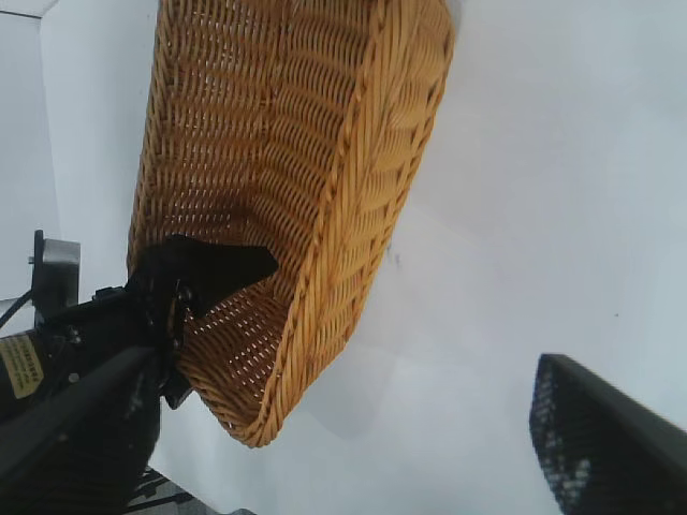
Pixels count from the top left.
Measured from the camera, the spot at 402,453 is 13.2 in away.
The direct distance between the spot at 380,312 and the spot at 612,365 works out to 5.2 in.
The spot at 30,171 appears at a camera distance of 25.7 in.
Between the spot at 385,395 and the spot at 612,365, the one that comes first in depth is the spot at 612,365.
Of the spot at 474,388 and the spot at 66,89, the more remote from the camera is the spot at 66,89.
